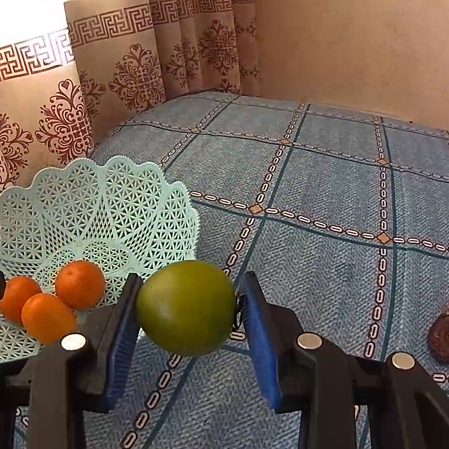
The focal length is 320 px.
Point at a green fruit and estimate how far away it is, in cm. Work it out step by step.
Location: (187, 301)
Opposite edges: (136, 308), (235, 308)
Apparent span = 235 − 136 = 99 px
True span ≈ 3.2 cm
Distance from the camera = focal length × true span / apparent span = 320 × 3.2 / 99 = 10.3 cm
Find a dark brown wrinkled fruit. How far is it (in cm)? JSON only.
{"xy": [440, 338], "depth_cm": 15.4}
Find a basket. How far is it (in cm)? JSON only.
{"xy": [118, 214], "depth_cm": 29.4}
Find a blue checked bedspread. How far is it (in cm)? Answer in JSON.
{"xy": [356, 216], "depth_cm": 27.6}
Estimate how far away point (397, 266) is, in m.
0.226
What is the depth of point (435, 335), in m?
0.158
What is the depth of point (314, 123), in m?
0.426
